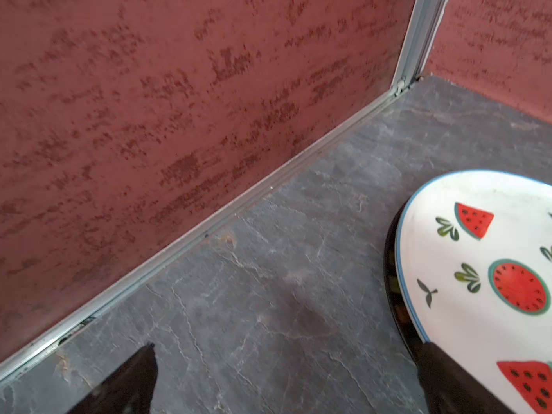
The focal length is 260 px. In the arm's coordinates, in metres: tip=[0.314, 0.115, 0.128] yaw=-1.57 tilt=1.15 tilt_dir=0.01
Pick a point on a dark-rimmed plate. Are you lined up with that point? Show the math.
Dark-rimmed plate: at (391, 284)
Going straight down, the gripper lands at: (287, 399)
Error right in the picture ≈ 0.078 m
Error up in the picture ≈ 0.062 m
Picture right, in the arm's axes = (cos(yaw), sin(yaw)) = (cos(-1.57), sin(-1.57)) = (0.001, -1.000)
Picture up, in the arm's axes = (-sin(yaw), cos(yaw)) = (1.000, 0.001)
Move = error right · picture right + error up · picture up = 0.078 · (0.001, -1.000) + 0.062 · (1.000, 0.001) = (0.062, -0.078) m
Goal = tip + move = (0.314, 0.115) + (0.062, -0.078) = (0.376, 0.037) m
Distance to move = √(0.062² + (-0.078)²) = 0.100 m
Lined up (within 0.02 m)? 0.100 ≥ 0.02, so no
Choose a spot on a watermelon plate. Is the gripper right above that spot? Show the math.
Watermelon plate: at (533, 292)
Going straight down, the gripper lands at: (287, 399)
Error right in the picture ≈ 0.178 m
Error up in the picture ≈ 0.055 m
Picture right, in the arm's axes = (cos(yaw), sin(yaw)) = (cos(-1.57), sin(-1.57)) = (0.001, -1.000)
Picture up, in the arm's axes = (-sin(yaw), cos(yaw)) = (1.000, 0.001)
Move = error right · picture right + error up · picture up = 0.178 · (0.001, -1.000) + 0.055 · (1.000, 0.001) = (0.055, -0.178) m
Goal = tip + move = (0.314, 0.115) + (0.055, -0.178) = (0.369, -0.063) m
Distance to move = √(0.055² + (-0.178)²) = 0.186 m
Lined up (within 0.02 m)? 0.186 ≥ 0.02, so no
